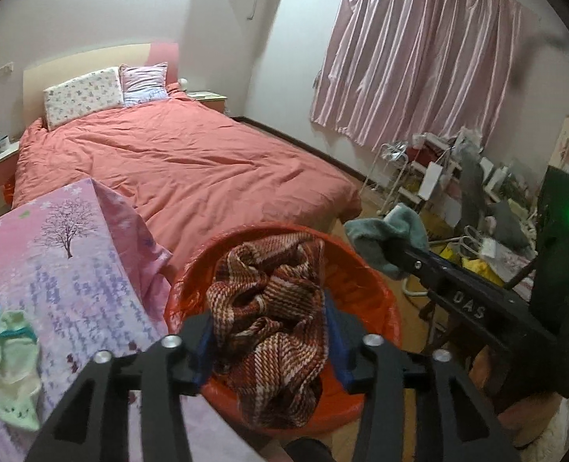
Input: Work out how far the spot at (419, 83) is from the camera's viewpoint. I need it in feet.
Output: 5.2
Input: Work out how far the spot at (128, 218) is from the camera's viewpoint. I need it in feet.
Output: 1.4
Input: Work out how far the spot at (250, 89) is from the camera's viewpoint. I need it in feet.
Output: 9.0
